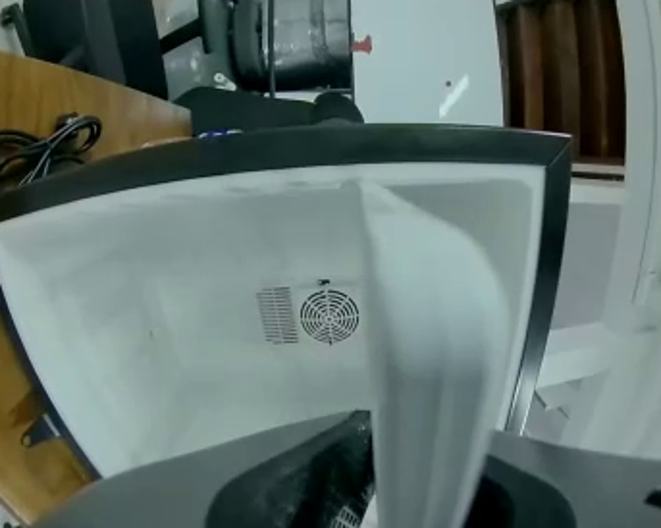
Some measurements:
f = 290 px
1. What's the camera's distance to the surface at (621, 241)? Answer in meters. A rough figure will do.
1.11 m
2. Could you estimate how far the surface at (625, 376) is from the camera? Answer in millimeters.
1137 mm
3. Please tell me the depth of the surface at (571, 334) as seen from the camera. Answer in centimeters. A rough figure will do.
128 cm
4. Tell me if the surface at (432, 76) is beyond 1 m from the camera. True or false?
true
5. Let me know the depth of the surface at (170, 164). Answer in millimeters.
134 mm
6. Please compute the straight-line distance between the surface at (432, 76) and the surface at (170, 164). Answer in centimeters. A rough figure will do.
164 cm
